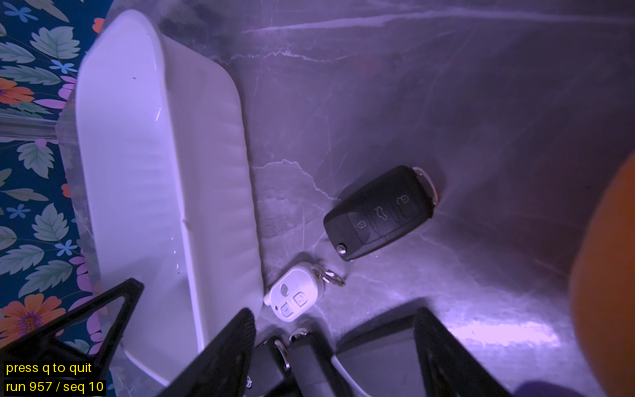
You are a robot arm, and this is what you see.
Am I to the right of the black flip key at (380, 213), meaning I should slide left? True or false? false
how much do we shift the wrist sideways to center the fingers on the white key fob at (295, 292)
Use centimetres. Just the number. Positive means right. -2.3
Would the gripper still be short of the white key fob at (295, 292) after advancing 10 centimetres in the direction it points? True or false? false
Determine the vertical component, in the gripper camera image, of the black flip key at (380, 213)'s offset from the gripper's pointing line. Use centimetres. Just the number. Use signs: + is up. 2.3
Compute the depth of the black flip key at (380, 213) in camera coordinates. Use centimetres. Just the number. 12.5
